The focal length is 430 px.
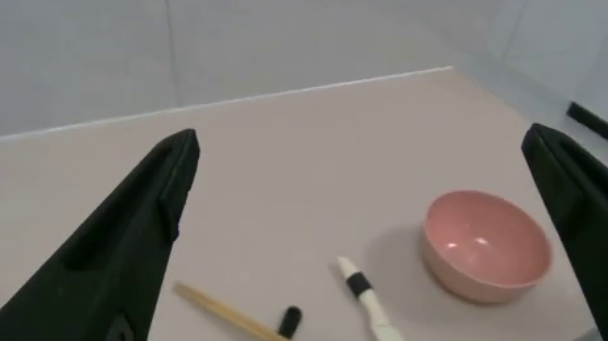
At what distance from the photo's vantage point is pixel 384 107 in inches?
31.55

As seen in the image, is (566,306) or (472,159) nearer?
(566,306)

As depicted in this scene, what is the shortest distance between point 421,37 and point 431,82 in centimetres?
9.6

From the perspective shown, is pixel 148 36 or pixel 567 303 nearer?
pixel 567 303

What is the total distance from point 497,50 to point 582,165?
103.1cm

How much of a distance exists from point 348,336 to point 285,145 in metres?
0.33

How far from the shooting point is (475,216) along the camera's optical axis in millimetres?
534

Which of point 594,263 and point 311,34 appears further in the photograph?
point 311,34

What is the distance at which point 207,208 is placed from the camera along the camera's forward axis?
561 mm

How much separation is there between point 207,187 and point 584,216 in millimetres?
537

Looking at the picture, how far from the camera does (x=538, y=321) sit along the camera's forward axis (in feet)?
1.50

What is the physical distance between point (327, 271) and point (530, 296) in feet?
0.78

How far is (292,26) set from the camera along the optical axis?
0.74 m

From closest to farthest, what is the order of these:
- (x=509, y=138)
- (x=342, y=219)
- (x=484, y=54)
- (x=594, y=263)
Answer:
(x=594, y=263)
(x=342, y=219)
(x=509, y=138)
(x=484, y=54)

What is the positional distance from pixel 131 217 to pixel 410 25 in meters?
0.85

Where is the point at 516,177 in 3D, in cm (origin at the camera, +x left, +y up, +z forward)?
(-33.6, -1.0, 66.1)

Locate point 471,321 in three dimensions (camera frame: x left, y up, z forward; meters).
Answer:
(-0.180, -0.164, 0.453)

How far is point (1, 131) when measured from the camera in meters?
0.64

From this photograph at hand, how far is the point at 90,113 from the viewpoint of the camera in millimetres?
682

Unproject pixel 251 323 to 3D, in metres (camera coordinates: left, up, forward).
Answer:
(0.052, -0.151, 0.428)

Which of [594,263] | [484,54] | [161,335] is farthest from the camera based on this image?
[484,54]

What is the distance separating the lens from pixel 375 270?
500 mm

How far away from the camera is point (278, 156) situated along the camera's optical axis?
0.66m
